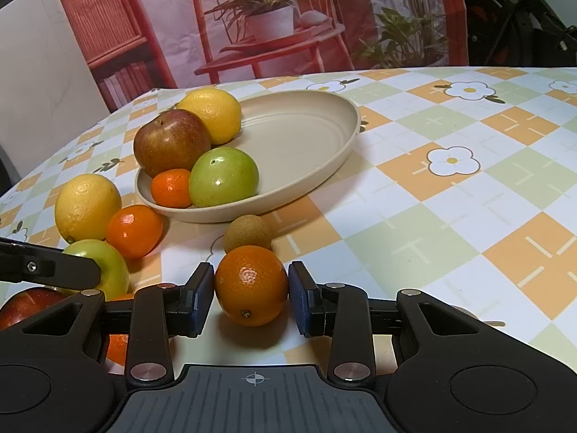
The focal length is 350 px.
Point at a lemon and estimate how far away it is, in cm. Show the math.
Location: (216, 106)
Edges: (194, 90), (236, 133)
Size in the image = √((236 − 194)² + (133 − 90)²) = 60 px
Physical size ≈ 6.0 cm
Depth = focal length × physical size ÷ size in the image = 350 × 6.0 ÷ 60 = 35.0 cm
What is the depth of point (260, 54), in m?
0.94
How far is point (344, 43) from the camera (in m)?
0.96
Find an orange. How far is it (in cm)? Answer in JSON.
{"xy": [250, 276], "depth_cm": 13.3}
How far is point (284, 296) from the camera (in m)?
0.14
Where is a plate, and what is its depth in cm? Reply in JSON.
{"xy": [299, 136], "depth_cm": 30.7}
